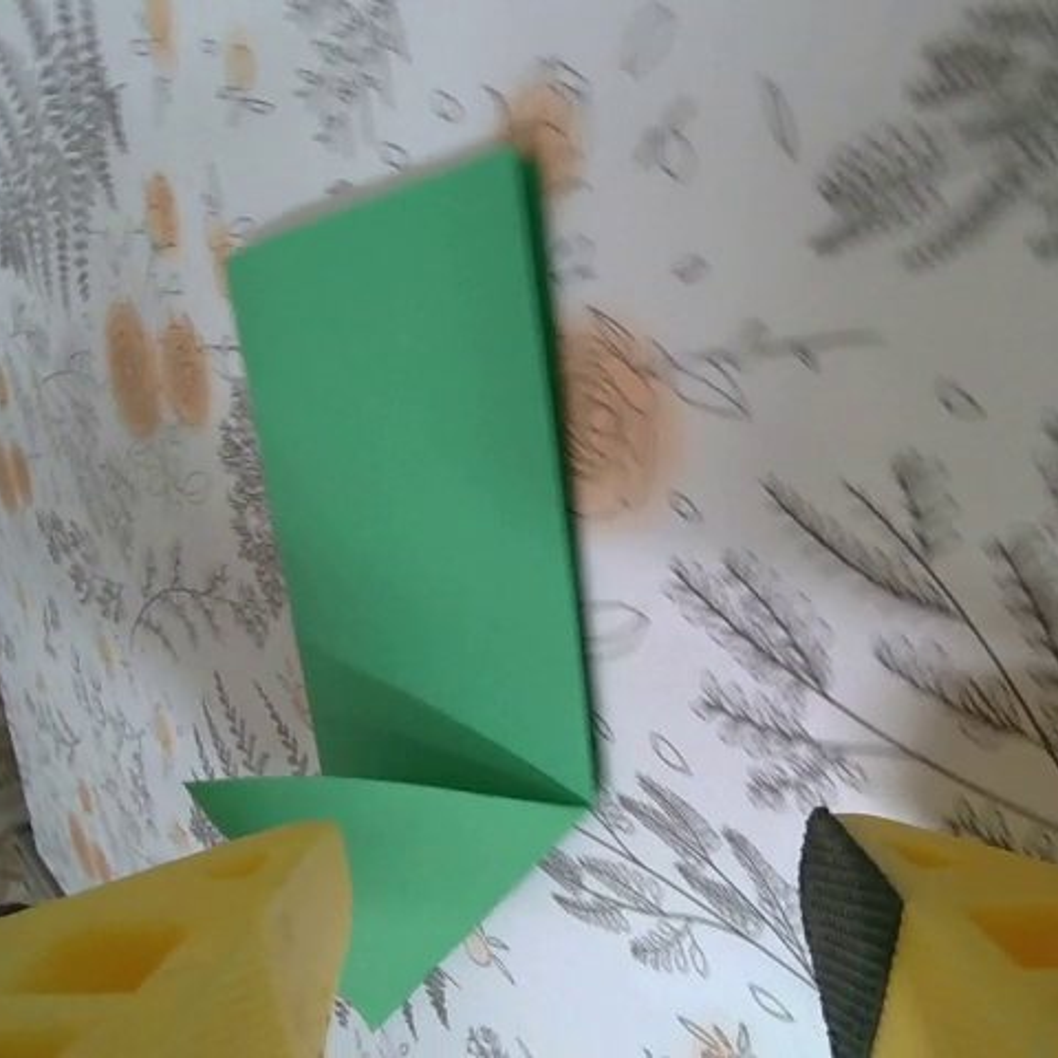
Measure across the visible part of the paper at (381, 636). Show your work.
Actual size ~ 16.1 cm
Opposite edges: (335, 210), (419, 981)
Size in pixels = sqrt((419 - 335)**2 + (981 - 210)**2) = 776 px
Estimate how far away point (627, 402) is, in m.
0.12
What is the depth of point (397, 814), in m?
0.16
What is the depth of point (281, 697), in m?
0.22
